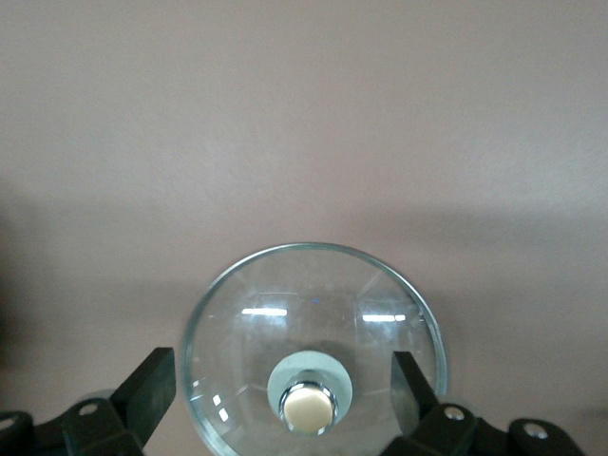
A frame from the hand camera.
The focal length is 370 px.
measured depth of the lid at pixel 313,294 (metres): 0.33
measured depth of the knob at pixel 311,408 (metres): 0.28
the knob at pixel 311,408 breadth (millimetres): 40
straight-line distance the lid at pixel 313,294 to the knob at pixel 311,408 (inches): 4
